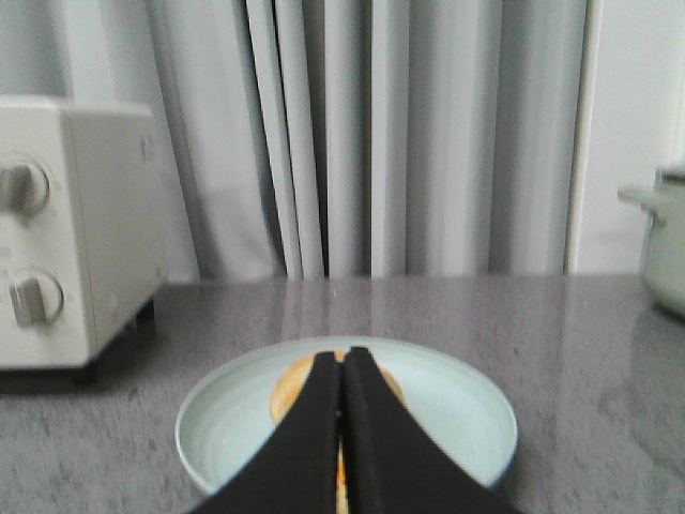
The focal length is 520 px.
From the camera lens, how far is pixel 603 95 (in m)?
0.659

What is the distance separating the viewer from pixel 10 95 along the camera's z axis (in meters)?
0.639

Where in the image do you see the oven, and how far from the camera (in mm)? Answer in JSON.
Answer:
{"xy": [95, 214], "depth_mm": 383}

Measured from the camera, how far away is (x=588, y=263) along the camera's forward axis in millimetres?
702

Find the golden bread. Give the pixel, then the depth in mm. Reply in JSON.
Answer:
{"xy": [287, 391], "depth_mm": 318}

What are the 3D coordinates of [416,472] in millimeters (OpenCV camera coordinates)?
(9, 30, 69)

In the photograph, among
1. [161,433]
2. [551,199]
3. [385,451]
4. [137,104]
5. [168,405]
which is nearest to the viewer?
[385,451]

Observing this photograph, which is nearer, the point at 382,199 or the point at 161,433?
the point at 161,433

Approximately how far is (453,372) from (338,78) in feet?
1.391

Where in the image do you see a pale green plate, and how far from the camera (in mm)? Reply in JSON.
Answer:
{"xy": [450, 413], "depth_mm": 347}

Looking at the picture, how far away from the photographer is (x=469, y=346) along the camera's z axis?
1.546ft

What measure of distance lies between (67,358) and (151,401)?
0.065 m

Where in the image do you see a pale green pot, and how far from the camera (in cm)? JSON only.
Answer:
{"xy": [668, 245], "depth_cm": 51.4}

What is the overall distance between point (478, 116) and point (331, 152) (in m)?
0.193

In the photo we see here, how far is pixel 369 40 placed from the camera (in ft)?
2.179

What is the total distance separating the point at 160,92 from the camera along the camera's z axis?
2.120ft

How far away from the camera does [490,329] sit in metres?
0.508

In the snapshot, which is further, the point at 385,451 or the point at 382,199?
the point at 382,199

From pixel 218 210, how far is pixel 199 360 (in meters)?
0.296

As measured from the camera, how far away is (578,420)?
351 millimetres

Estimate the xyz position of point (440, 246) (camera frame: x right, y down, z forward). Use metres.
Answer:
(0.128, 0.002, 0.716)
